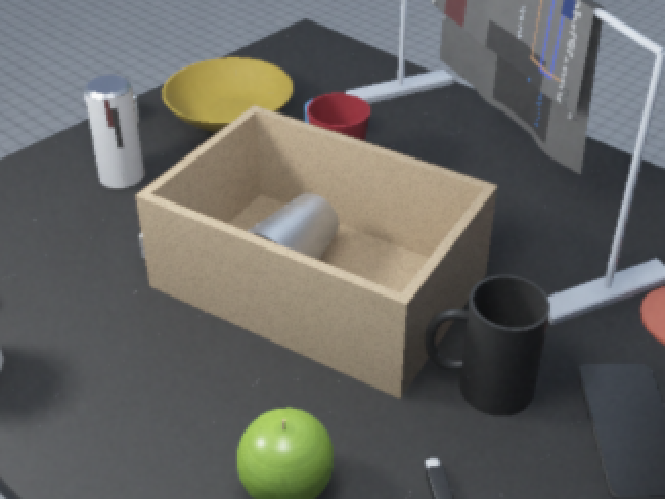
**Find the depth of the bowl seen at <226, 91>. Give it in m. Leave out the unit.**
1.270

**What's the camera depth reading for the can seen at <115, 131>? Give it in m. Leave out the unit.**
1.048

**How far is it from the can seen at <115, 131> over to the mug seen at <496, 350>? Give it in m. Leave out the unit.**
0.521

**distance camera the mug seen at <496, 350>
Give it in m. Leave out the unit.**
0.787

**Distance from camera to the surface at <395, 164>: does it exceed 2 meters? (Y/N)**
N.

**Which is more close to camera, the surface at <224, 172> or the surface at <152, 426>?**
surface at <152, 426>

**Determine the distance from the bowl seen at <226, 91> to the surface at <129, 121>. Give it in m. Leave out the unit.**
0.245

**i need the depth for the surface at <248, 254>
Give it in m. Leave out the unit.**
0.855

